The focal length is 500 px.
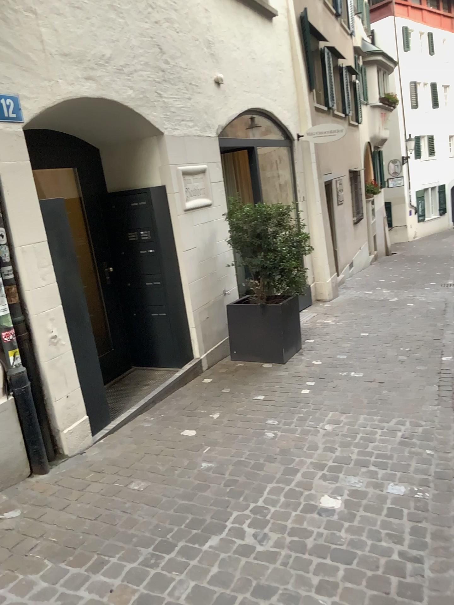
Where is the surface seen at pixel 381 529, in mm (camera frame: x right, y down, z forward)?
(712, 1067, 2348)

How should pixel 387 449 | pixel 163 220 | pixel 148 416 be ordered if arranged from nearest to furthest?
pixel 387 449 → pixel 148 416 → pixel 163 220

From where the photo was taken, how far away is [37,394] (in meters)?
3.18

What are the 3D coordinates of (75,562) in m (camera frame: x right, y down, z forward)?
(-0.68, 1.17, 2.25)

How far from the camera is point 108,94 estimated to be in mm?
3742

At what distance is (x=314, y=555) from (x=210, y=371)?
2.81 m

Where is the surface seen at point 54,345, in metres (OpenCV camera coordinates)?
(-1.12, 0.29, 3.26)

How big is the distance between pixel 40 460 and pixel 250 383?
198cm

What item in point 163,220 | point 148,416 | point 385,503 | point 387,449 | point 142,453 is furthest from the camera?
point 163,220

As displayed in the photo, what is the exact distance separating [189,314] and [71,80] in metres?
2.26

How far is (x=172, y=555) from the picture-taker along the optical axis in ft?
7.41

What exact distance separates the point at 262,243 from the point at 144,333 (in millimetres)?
1432

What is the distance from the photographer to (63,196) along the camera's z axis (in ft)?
11.9

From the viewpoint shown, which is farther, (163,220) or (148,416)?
(163,220)

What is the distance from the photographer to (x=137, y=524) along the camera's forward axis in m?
2.50

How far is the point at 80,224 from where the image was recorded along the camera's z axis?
4531 mm

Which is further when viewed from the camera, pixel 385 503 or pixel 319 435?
pixel 319 435

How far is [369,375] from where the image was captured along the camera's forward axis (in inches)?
174

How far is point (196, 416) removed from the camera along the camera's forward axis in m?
3.88

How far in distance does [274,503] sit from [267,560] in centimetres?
44

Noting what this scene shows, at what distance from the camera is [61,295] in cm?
332

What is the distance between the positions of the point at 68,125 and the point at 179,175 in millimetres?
1124
